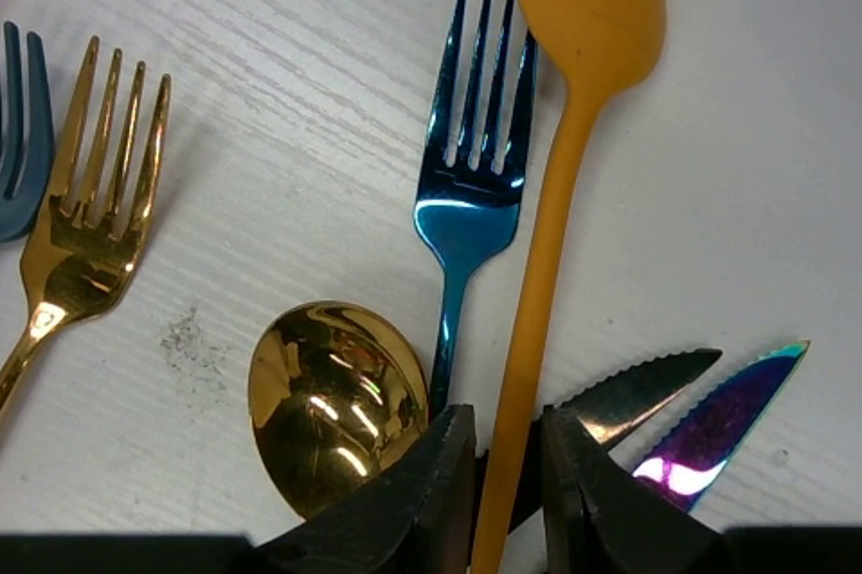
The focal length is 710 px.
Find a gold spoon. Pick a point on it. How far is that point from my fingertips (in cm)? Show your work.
Where the fingertips would meet: at (505, 422), depth ≈ 14.9 cm
Gold spoon: at (335, 398), depth ≈ 14.0 cm
Forward = object depth - fingertip depth = 14.0 - 14.9 = -0.9 cm
Right of the fingertips ≈ -3.4 cm
Down from the fingertips ≈ -0.6 cm
Total distance = √(forward² + right² + down²) = √((-0.9)² + (-3.4)² + (-0.6)²) = 3.6 cm
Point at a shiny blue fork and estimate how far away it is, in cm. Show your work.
Position in the image: (472, 162)
Opposite edges: (418, 193), (519, 210)
Size in pixels = √((519 - 418)² + (210 - 193)²) = 102 px
True size ≈ 2.3 cm
Distance from the camera = focal length · true size / size in pixels = 710 · 2.3 / 102 = 16.0 cm
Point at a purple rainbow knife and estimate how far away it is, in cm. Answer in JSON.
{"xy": [727, 425], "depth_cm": 16.5}
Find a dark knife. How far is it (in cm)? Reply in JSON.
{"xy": [628, 393], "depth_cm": 16.5}
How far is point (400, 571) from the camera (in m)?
0.080
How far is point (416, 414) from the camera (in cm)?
14.8
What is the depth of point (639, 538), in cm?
7.8
